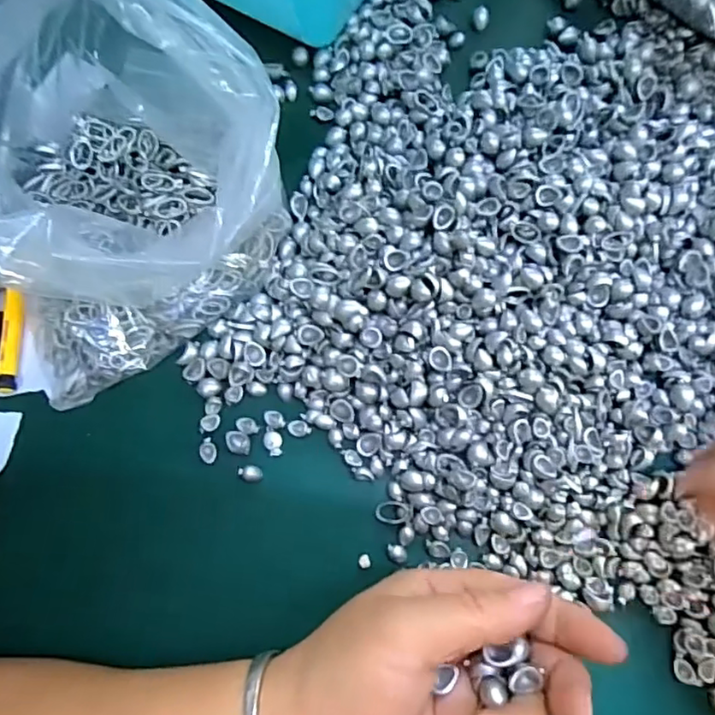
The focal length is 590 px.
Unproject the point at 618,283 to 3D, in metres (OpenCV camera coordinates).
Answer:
(0.125, -0.035, 0.283)

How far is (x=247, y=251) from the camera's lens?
292 millimetres

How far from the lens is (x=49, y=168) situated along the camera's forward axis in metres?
0.28

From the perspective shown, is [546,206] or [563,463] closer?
[563,463]

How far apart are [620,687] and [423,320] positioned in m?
0.18

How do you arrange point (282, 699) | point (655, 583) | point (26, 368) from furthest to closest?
point (26, 368), point (655, 583), point (282, 699)

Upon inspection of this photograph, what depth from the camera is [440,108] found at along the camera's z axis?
0.32m

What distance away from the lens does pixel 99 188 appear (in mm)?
281

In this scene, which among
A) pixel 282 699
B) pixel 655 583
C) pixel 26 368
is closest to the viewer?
pixel 282 699

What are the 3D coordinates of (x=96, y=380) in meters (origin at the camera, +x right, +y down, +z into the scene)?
(-0.126, 0.011, 0.282)

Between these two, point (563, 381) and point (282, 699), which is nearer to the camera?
point (282, 699)

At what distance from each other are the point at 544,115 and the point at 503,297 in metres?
0.10

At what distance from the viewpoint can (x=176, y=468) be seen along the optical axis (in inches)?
10.79

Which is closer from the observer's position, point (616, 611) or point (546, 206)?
point (616, 611)

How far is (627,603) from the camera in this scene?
0.827 feet

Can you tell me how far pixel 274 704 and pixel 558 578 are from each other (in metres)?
0.13

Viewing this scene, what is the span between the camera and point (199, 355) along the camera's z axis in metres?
0.28

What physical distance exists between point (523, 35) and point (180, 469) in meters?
0.30

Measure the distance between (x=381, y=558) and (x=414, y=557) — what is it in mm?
15

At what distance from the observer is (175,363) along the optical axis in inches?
11.21

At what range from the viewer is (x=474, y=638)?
0.645ft

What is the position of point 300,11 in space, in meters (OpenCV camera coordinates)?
(-0.029, -0.176, 0.305)

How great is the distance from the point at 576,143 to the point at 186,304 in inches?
8.47
